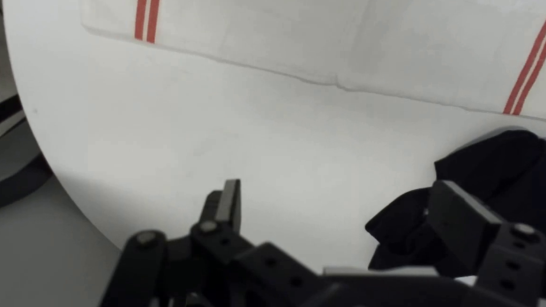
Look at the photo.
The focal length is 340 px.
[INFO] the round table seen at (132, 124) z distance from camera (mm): 493
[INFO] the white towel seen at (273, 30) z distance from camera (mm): 439
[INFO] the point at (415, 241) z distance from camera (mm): 563
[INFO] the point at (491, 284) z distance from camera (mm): 86
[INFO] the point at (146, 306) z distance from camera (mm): 80
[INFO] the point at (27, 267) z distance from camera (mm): 442
